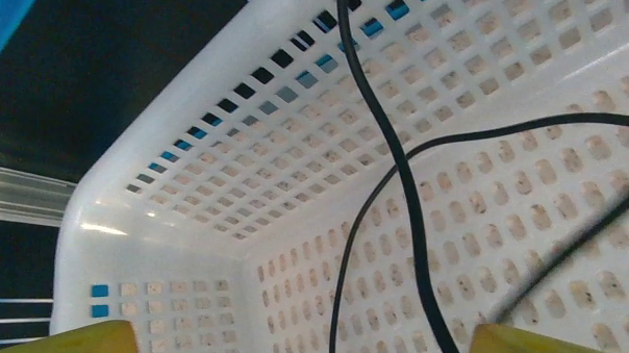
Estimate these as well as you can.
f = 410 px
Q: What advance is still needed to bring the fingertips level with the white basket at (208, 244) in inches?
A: It's 5.3 inches.
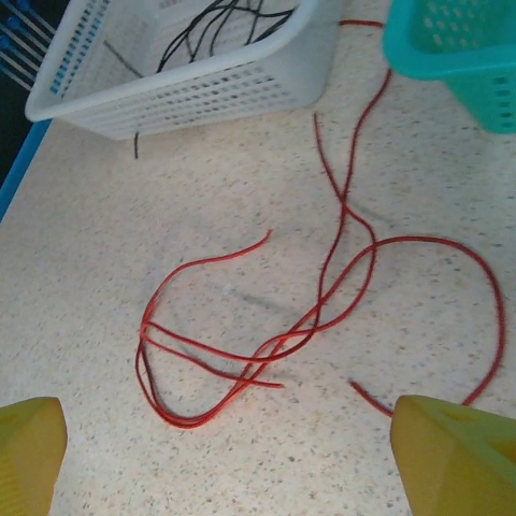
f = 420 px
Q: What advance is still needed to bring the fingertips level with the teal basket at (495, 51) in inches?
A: It's 5.4 inches.
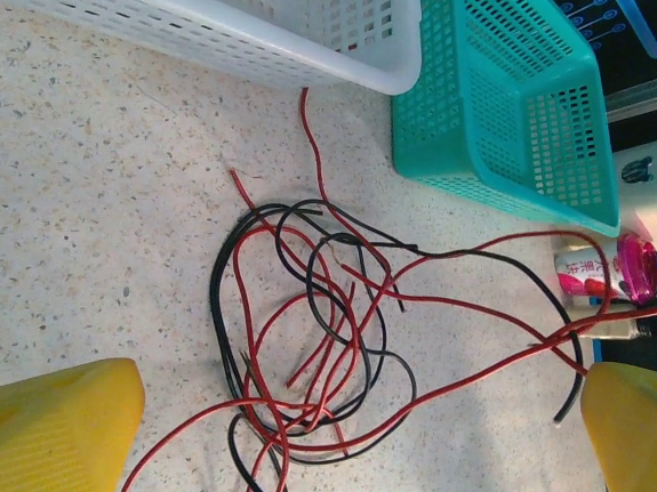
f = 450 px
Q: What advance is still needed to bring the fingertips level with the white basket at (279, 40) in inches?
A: It's 6.3 inches.
